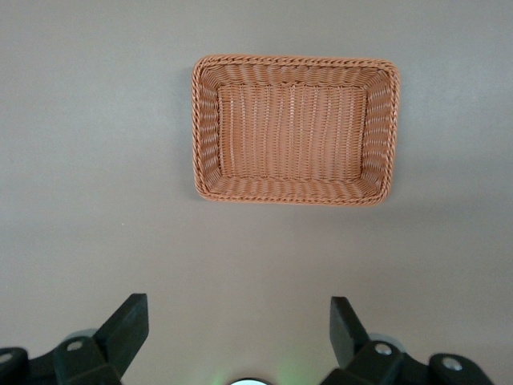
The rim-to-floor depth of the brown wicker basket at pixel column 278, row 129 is 6.2 centimeters.
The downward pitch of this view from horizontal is 79°.
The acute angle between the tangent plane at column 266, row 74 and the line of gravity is 24°.
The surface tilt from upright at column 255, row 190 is 24°.
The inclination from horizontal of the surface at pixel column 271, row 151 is 0°.
